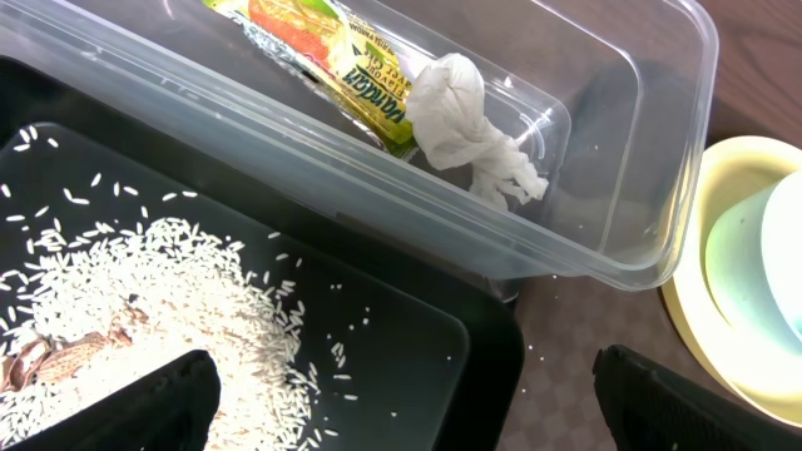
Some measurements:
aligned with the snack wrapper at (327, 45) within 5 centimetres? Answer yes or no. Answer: no
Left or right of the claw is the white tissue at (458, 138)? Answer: right
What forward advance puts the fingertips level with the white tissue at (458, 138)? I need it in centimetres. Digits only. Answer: 12.3
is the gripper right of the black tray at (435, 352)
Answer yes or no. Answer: no
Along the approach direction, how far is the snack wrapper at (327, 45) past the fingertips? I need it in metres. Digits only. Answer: 0.177
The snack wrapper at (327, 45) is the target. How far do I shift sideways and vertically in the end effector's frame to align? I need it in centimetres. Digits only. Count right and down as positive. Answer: -4.2, -6.3
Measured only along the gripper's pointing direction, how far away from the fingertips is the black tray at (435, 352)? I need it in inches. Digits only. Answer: 3.7
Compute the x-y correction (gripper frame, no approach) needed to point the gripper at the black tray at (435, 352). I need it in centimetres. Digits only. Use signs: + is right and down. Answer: 1.7, 8.2
